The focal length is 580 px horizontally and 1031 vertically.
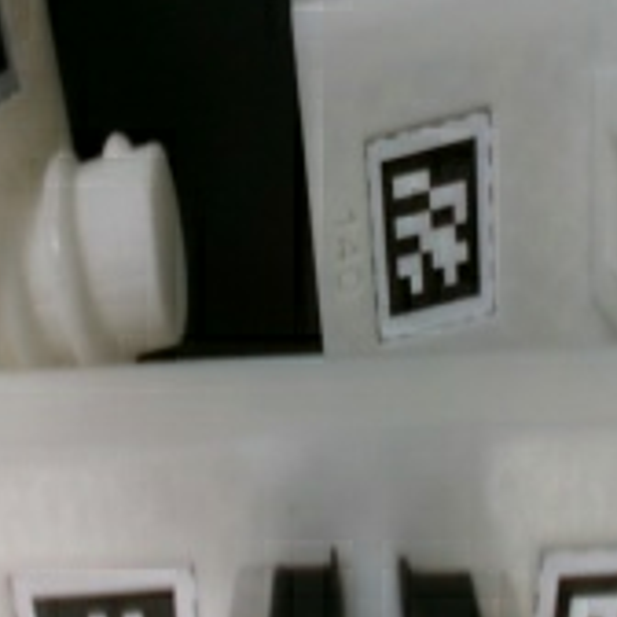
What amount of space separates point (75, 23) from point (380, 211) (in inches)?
2.65

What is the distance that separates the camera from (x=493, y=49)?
11.4cm

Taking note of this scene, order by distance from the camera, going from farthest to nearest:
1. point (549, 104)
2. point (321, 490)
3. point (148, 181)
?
1. point (549, 104)
2. point (148, 181)
3. point (321, 490)

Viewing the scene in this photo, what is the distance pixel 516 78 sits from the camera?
115 mm

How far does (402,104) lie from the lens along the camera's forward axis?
11.6cm

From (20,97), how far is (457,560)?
0.086 metres

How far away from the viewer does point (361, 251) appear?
4.81 inches

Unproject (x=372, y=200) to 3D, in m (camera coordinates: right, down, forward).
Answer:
(0.013, -0.013, 0.120)

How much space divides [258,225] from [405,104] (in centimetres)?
3.7

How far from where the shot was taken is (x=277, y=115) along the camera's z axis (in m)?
0.127

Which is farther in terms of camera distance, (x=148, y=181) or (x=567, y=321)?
(x=567, y=321)

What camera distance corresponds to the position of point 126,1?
122mm

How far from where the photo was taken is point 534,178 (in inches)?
4.69

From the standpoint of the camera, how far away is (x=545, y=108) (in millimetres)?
116

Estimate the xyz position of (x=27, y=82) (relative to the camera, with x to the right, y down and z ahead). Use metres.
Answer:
(-0.051, -0.023, 0.108)

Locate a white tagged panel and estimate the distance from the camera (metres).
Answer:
(538, 152), 0.118 metres

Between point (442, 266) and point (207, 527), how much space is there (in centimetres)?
6.9

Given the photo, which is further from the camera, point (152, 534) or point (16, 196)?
point (16, 196)

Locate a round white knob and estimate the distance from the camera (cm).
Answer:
(97,251), 9.3 cm
